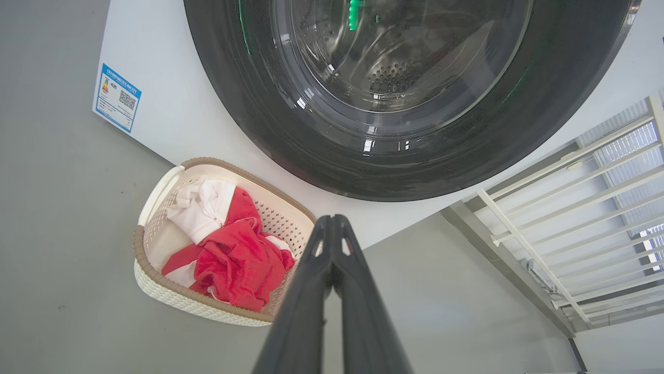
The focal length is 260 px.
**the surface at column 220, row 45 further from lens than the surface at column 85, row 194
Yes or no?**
No.

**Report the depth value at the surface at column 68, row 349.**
30.1 centimetres.

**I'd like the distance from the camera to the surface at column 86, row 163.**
42.7 centimetres.

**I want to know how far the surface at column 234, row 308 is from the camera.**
32.0 centimetres.

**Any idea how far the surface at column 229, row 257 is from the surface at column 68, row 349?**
22.4 centimetres.

